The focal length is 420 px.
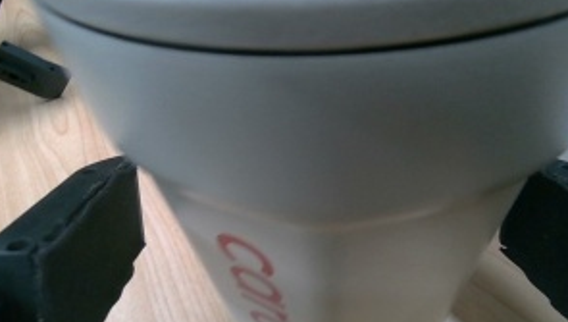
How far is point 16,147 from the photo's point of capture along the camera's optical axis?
231 mm

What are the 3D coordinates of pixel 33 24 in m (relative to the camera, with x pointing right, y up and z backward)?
(-0.202, 0.110, -0.331)

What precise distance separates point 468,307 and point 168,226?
124mm

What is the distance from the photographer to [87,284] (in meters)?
0.066

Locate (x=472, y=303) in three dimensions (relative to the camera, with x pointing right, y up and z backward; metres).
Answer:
(0.067, -0.051, -0.151)

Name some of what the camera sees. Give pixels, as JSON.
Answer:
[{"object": "white lidded cup", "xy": [341, 132]}]

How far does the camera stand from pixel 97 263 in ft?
0.226

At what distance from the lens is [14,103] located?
0.261 m

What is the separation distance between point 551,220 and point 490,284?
0.306 feet

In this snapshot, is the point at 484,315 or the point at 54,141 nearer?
the point at 484,315

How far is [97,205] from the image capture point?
0.223 ft

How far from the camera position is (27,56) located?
23.9 centimetres

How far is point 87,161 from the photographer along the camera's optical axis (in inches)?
8.59

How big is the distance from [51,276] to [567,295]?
0.082 metres

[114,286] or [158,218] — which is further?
[158,218]

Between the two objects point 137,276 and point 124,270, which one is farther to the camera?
point 137,276

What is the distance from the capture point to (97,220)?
6.8 cm

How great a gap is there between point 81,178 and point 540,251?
84 mm
